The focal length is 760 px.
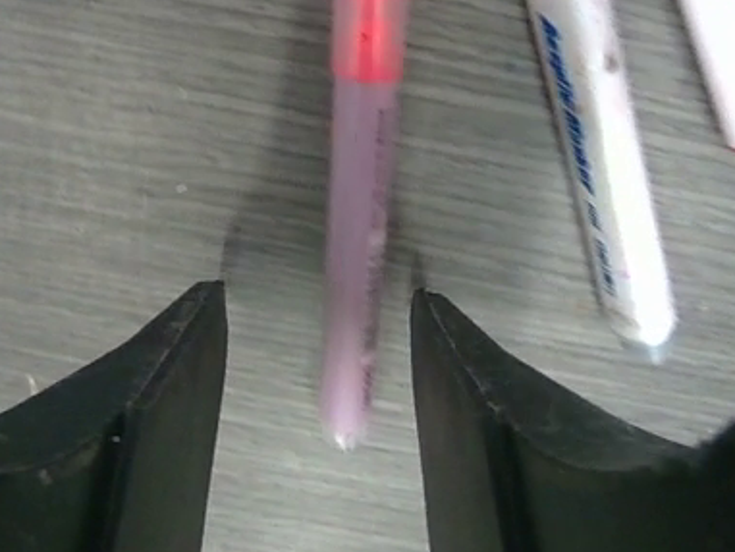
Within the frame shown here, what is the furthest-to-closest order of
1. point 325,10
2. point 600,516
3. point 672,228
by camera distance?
point 672,228, point 325,10, point 600,516

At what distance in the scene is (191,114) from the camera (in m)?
0.137

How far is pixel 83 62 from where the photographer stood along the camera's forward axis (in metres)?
0.132

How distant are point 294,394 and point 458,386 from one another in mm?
79

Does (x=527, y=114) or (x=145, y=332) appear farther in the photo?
(x=527, y=114)

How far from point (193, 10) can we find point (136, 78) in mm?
17

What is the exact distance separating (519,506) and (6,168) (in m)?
0.119

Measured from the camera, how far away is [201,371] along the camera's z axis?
4.62 inches

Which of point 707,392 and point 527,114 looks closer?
point 527,114

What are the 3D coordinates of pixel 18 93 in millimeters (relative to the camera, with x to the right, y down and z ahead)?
(-65, -34, 135)

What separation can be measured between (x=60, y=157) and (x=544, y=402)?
0.333 ft

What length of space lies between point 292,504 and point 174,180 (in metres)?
0.086

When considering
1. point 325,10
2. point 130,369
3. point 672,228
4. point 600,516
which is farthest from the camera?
point 672,228

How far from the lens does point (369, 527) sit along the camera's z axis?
0.621 feet

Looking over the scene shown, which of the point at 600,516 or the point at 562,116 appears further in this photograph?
the point at 562,116

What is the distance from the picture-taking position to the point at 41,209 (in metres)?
0.147

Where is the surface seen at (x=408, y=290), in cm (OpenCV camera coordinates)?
(0.8, 0.3, 15.6)

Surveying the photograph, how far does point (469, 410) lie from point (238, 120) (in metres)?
0.075

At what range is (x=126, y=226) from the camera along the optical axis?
5.85 inches

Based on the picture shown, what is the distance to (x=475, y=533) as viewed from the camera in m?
0.085

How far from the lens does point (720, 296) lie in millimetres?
157

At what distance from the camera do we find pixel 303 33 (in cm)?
13.0

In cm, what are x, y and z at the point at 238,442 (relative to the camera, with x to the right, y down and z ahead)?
(-3.0, 3.8, 17.6)
